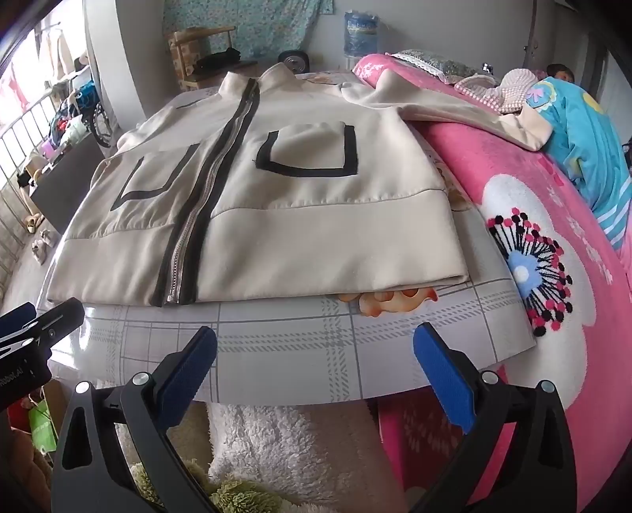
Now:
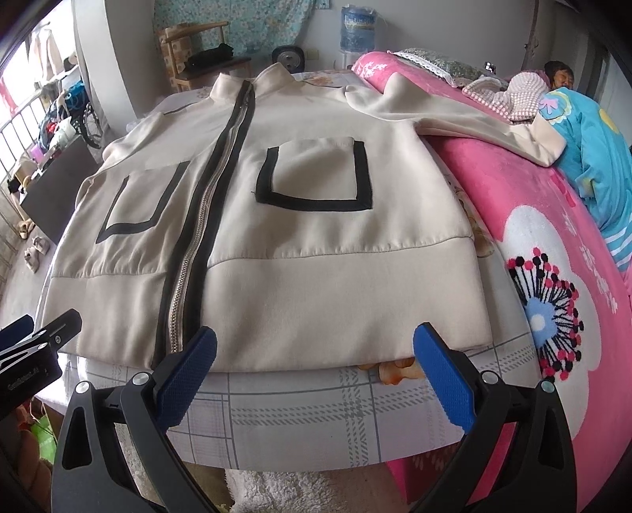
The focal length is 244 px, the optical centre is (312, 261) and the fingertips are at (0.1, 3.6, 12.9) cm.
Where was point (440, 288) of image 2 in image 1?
[415, 230]
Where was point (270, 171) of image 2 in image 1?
[269, 146]
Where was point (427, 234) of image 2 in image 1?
[404, 190]
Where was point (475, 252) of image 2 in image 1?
[449, 203]
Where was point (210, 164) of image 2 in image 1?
[218, 145]
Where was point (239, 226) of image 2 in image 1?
[240, 185]
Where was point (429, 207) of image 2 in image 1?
[407, 170]
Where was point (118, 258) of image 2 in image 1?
[131, 217]
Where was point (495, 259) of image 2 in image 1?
[473, 215]
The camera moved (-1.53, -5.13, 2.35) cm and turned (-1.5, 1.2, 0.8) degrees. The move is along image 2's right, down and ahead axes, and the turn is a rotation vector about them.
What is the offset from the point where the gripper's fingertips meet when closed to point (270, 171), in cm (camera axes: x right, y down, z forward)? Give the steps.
Same point in image 1: (269, 146)
Lens distortion: too large to triangulate
Depth by eye ~ 24.3 cm
Right of the camera ~ -4.5 cm
Down from the camera ~ -9.6 cm
From the fingertips = (right, down, depth) - fingertips = (-4.5, -9.6, 24.3) - (0.1, 3.6, 12.9) = (-4.6, -13.2, 11.4) cm
Is that point where the fingertips would close? no
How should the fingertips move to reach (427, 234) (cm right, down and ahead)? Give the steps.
Same point in image 1: (404, 190)
Lens distortion: too large to triangulate
Depth by eye ~ 19.2 cm
Right of the camera ~ 9.9 cm
Down from the camera ~ -2.3 cm
From the fingertips = (right, down, depth) - fingertips = (9.9, -2.3, 19.2) - (0.1, 3.6, 12.9) = (9.8, -5.9, 6.3) cm
Is that point where the fingertips would close? no
